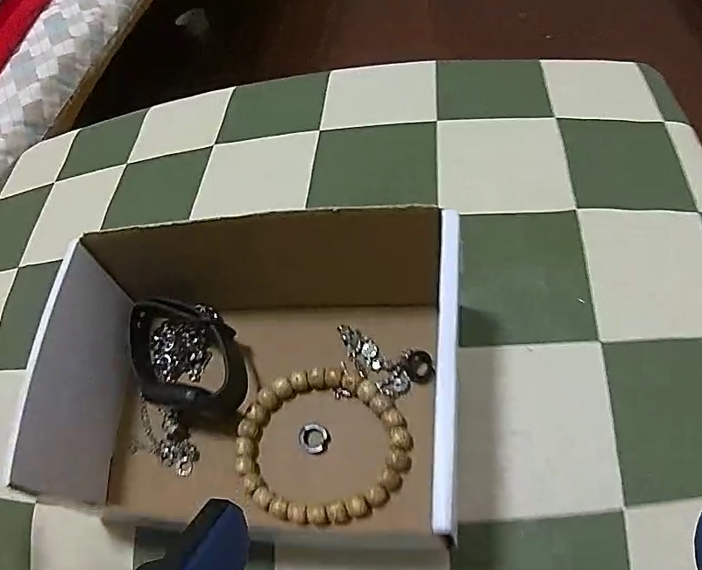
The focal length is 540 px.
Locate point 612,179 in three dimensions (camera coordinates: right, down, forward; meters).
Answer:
(0.145, -0.063, 0.278)

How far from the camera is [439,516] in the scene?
13.9 centimetres

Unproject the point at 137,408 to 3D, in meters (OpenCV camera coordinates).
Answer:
(-0.112, 0.059, 0.257)

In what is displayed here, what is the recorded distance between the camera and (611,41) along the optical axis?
104.7 centimetres

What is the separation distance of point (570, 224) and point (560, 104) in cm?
10.3

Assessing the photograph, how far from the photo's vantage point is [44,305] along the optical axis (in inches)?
12.37

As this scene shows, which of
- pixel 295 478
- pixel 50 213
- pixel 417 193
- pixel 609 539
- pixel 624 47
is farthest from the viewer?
pixel 624 47

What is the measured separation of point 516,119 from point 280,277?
0.590ft

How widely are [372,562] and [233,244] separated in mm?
144

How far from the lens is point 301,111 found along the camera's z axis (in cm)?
35.5

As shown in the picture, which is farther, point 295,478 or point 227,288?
point 227,288

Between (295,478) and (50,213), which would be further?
(50,213)

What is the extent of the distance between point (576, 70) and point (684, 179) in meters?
0.117

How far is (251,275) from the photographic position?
0.247 metres

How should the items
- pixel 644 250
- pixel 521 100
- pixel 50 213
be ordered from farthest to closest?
1. pixel 50 213
2. pixel 521 100
3. pixel 644 250

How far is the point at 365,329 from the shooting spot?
255 mm

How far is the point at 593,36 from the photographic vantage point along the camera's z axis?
41.83 inches

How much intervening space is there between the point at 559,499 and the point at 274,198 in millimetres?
223

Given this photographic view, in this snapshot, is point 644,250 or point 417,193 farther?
point 417,193

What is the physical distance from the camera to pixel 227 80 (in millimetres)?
1170

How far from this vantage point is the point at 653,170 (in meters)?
0.278

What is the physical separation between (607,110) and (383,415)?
9.52 inches

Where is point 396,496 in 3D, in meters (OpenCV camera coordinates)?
(0.017, 0.086, 0.210)
